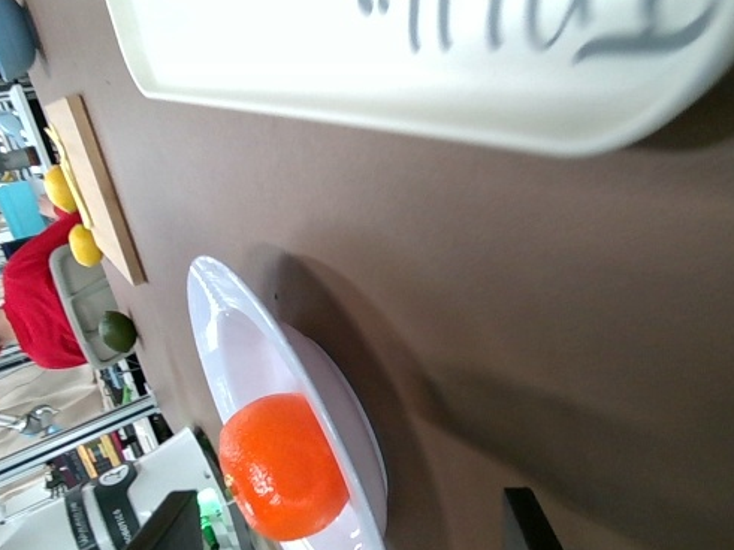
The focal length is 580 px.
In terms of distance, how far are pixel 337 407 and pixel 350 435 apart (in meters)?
0.013

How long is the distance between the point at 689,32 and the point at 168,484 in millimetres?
791

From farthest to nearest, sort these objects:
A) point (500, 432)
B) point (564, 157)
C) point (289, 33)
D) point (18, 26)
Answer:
point (18, 26), point (289, 33), point (500, 432), point (564, 157)

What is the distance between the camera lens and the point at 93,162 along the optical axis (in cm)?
71.1

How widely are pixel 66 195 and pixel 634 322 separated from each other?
3.615 feet

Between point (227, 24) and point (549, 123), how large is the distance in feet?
0.589

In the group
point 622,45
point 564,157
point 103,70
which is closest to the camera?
point 622,45

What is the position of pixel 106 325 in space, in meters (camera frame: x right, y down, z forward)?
(-0.515, 0.100, 1.162)

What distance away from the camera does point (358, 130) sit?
19.5 centimetres

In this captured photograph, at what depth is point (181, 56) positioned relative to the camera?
31.3 centimetres

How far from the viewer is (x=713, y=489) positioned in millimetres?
120

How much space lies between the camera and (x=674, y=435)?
0.124 metres

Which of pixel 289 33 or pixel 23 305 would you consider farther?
pixel 23 305

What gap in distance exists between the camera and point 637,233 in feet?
0.382

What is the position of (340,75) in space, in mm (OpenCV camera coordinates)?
(-8, -63, 185)

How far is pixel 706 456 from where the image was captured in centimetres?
11.9

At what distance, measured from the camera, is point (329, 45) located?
18.6 centimetres

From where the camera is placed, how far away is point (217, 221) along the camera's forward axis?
37.9 cm

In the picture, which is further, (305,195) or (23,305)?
(23,305)

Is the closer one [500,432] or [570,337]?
[570,337]

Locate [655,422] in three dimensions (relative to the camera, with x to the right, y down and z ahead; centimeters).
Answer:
(6.6, 3.4, 12.8)

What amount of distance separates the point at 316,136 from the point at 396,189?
53 millimetres

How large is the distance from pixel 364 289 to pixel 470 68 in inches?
4.43
